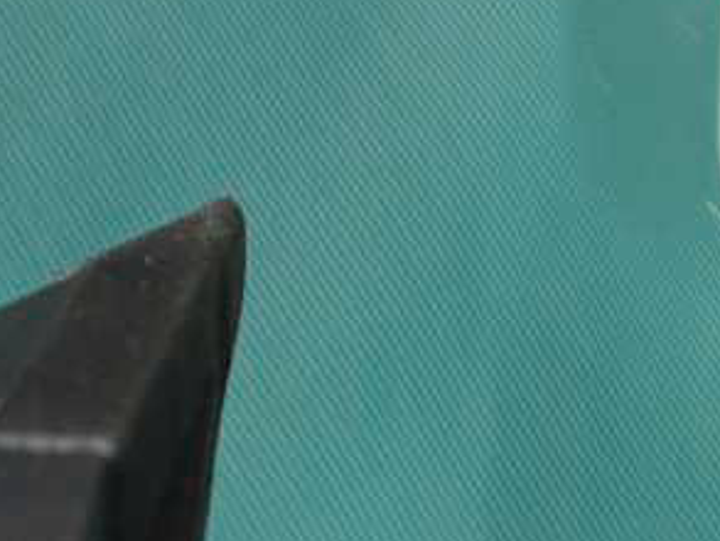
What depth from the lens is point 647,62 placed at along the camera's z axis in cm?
28.2

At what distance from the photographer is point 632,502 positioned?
263 mm

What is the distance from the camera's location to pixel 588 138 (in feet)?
0.904

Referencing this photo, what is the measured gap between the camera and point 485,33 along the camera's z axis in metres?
0.275

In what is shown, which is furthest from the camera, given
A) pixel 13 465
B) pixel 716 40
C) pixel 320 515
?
pixel 716 40

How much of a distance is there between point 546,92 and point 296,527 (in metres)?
0.086

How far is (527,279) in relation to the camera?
26.7cm

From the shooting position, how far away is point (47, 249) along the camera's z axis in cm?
24.8

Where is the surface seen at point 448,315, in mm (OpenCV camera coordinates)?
(14, 7, 262)

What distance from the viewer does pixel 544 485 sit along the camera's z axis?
26.0 cm

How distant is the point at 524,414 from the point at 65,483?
18.3cm

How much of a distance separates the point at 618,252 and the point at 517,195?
0.020 metres

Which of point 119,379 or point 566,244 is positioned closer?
point 119,379

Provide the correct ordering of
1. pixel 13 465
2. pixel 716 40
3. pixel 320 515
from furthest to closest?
1. pixel 716 40
2. pixel 320 515
3. pixel 13 465

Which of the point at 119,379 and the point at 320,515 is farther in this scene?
the point at 320,515

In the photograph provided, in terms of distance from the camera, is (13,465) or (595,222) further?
(595,222)

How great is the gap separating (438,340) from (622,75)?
0.195ft

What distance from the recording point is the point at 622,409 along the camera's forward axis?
10.48 inches

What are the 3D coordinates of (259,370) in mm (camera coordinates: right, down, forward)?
(-16, 16, 252)

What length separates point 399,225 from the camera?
264 mm

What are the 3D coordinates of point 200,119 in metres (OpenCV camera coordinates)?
(-0.026, -0.025, 0.259)

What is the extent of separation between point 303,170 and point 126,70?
0.033 meters
